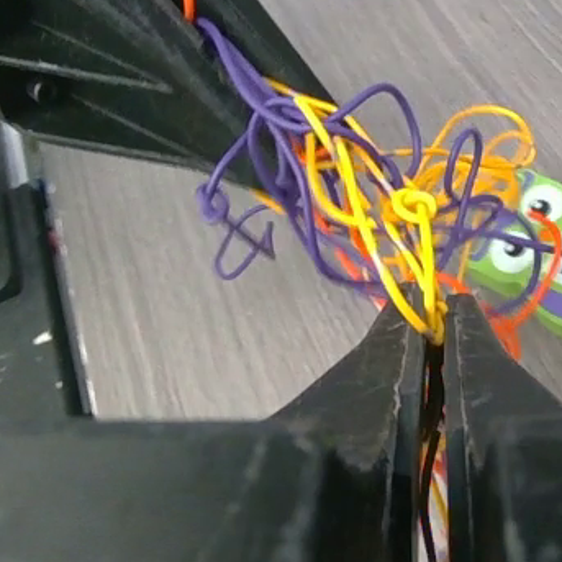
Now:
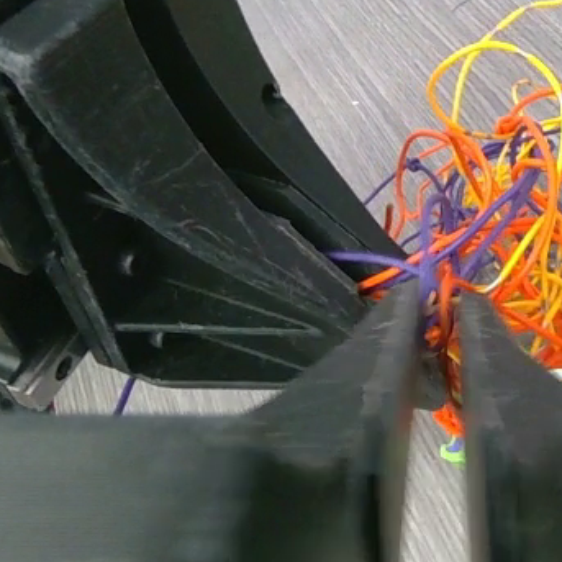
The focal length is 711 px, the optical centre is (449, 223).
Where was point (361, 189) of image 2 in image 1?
[381, 51]
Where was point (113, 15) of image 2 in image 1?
moved
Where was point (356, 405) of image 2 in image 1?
on the gripper
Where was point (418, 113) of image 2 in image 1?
out of view
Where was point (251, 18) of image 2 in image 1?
out of view
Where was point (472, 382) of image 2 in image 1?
on the gripper
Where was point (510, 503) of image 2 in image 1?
on the gripper
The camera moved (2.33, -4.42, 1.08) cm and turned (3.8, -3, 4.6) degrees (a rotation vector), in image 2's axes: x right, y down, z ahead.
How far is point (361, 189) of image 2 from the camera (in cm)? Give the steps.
Same point in image 1: (381, 51)
Lens distortion: small
With the camera's turn undone = (381, 51) rotated by (-3.8, 3, -4.6) degrees = (408, 105)
Shift in y = 105 - 189 = -84 px
Pixels from centre = 105 - 223 = -118 px
Depth = (focal length * move down - pixels from centre * move ahead) / shift = (711 * (-4.42) - (-118) * 1.08) / (-84) = (-3142.62 - (-127.44)) / (-84) = -3015.18 / (-84) = 35.9 cm
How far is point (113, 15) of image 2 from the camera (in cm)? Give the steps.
Same point in image 1: it moved, so can't triangulate
Depth ~ 11.5 cm
